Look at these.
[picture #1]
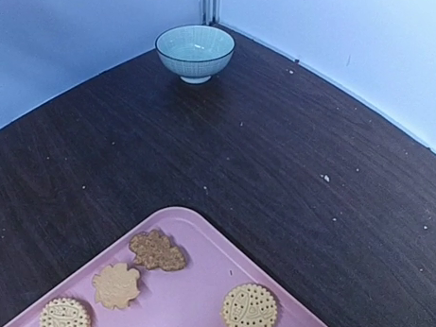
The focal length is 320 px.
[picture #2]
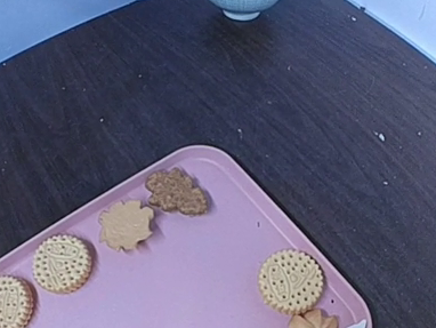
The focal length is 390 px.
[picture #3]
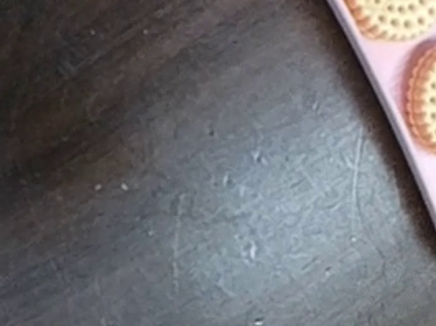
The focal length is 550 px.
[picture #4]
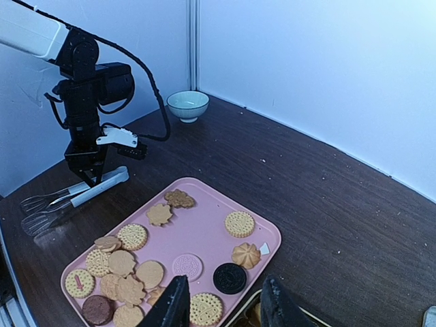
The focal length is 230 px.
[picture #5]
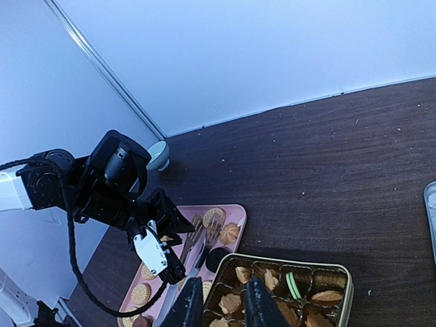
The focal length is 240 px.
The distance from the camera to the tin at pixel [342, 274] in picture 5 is 22.2 centimeters.
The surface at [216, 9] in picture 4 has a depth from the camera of 59.6 centimeters.
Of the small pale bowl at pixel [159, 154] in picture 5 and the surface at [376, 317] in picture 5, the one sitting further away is the small pale bowl at pixel [159, 154] in picture 5.
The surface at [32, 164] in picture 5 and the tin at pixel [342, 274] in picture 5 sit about 40.1 centimeters from each other.
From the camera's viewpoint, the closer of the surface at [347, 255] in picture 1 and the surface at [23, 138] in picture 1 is the surface at [347, 255] in picture 1.
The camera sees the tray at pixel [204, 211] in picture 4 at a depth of 38.8 centimeters.
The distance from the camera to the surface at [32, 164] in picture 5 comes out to 24.3 centimeters.
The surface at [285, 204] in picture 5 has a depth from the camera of 40.0 centimeters.
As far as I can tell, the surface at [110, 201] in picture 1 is 32.6 centimeters from the camera.
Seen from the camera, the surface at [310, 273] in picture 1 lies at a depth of 28.6 centimeters.
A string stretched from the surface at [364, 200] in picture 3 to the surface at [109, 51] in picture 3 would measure 11.7 centimeters.
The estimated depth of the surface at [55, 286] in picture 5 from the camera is 56.3 centimeters.
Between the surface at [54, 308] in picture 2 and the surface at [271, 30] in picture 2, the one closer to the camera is the surface at [54, 308] in picture 2.
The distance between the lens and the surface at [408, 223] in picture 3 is 23.2 centimeters.
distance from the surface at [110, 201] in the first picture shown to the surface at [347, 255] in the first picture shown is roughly 25.4 centimeters
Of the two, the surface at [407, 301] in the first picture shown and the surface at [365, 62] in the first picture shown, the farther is the surface at [365, 62] in the first picture shown.
